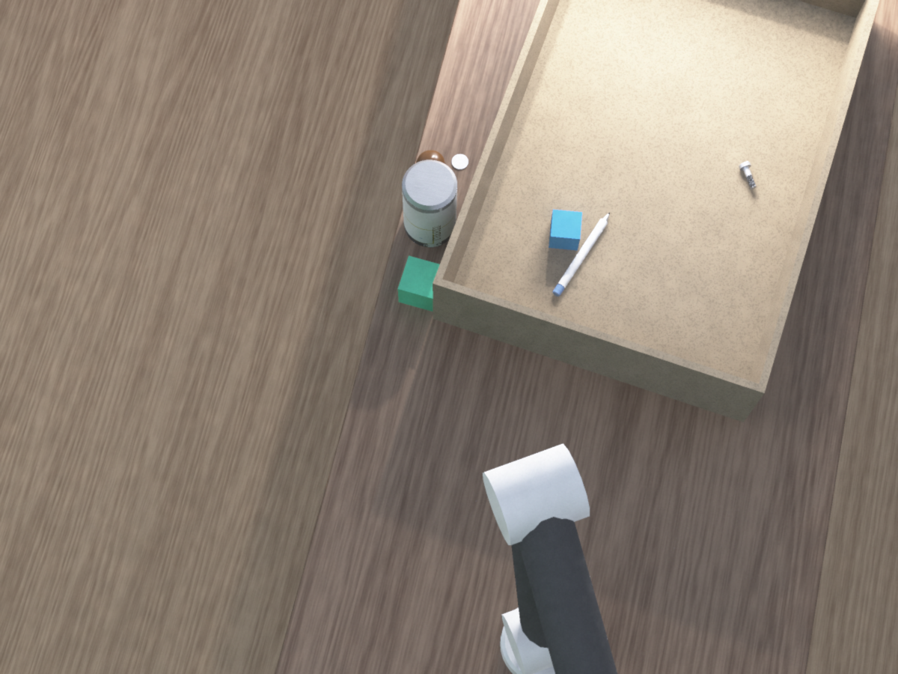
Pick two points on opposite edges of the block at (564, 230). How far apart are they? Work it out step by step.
True span: about 4.9 cm
Edge pixels: (563, 249), (567, 210)
Span in the image = sqrt((567 - 563)^2 + (249 - 210)^2) = 39 px
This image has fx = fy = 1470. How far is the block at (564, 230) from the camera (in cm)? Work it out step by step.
Depth = focal length * true span / span in the image = 1470 * 4.9 / 39 = 184.7 cm
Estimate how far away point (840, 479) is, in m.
2.661
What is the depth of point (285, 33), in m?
2.954
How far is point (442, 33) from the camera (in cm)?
295.7
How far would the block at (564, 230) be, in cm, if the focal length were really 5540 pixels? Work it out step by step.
Depth = focal length * true span / span in the image = 5540 * 4.9 / 39 = 696.1 cm
